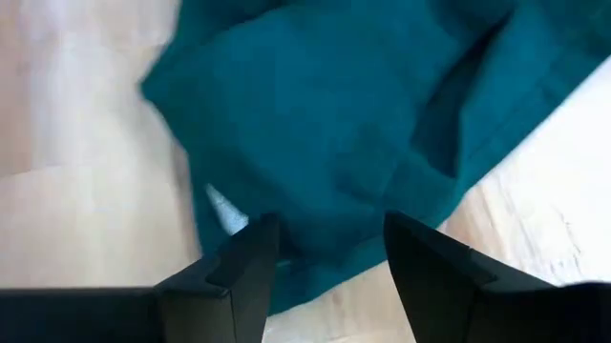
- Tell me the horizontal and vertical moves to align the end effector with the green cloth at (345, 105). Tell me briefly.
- Shift it 0.6cm right and 3.6cm up.
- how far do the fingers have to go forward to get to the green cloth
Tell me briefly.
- 3.9cm.
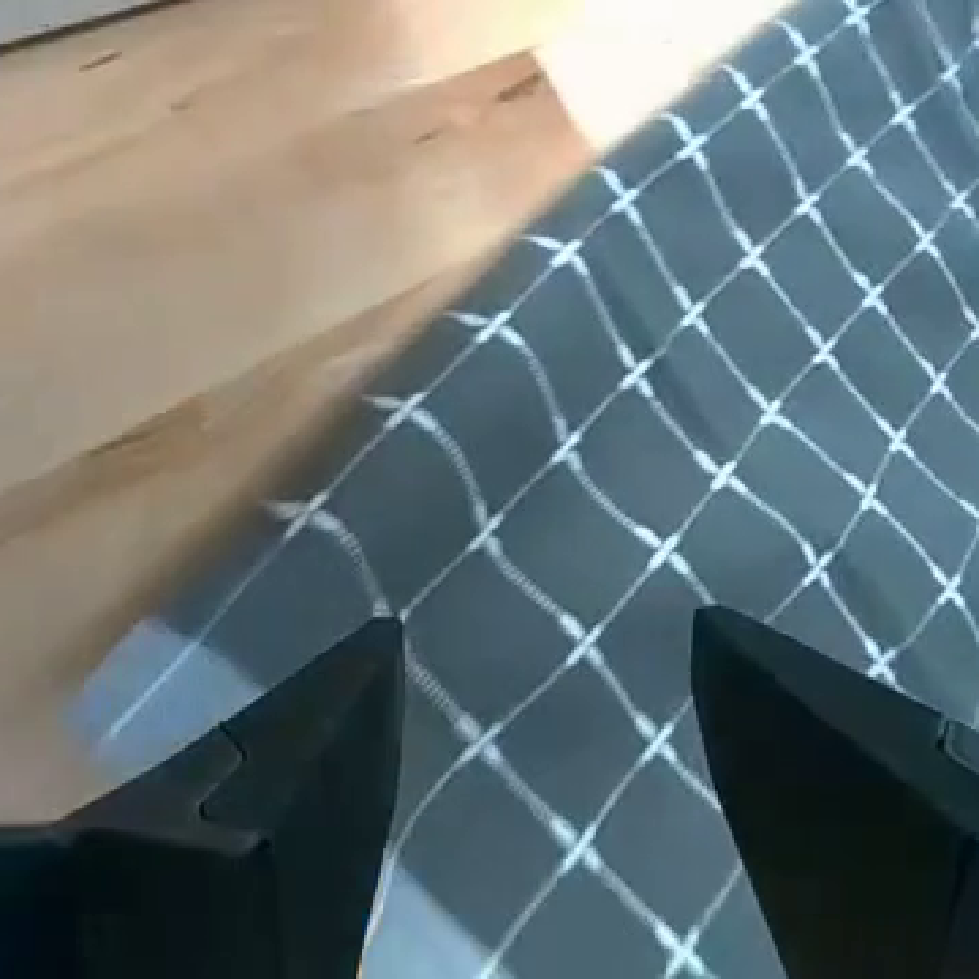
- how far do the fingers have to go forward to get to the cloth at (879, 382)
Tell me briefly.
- 16.4cm.
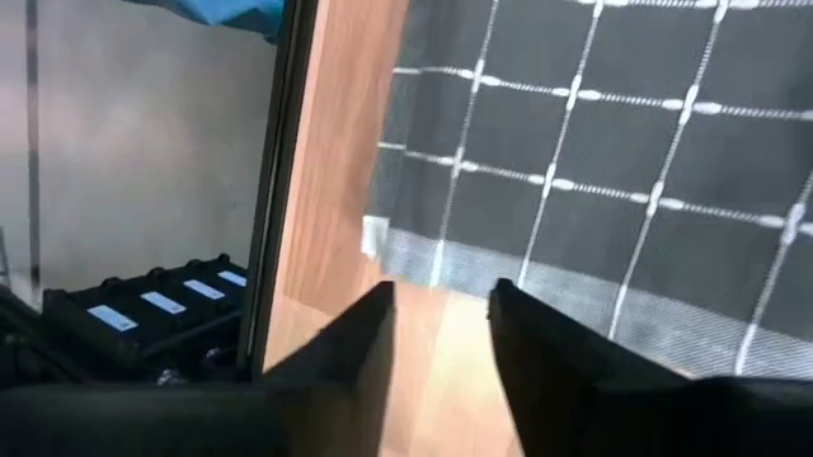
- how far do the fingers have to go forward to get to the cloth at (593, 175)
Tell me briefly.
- 5.5cm.
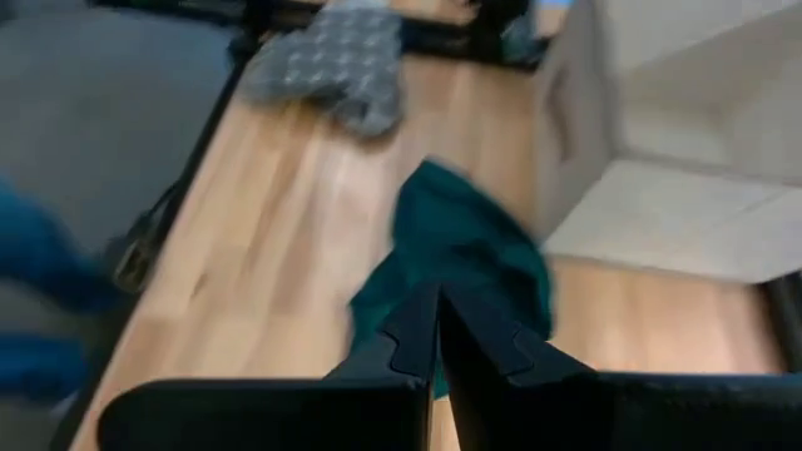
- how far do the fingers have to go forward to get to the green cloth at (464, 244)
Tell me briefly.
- 32.6cm.
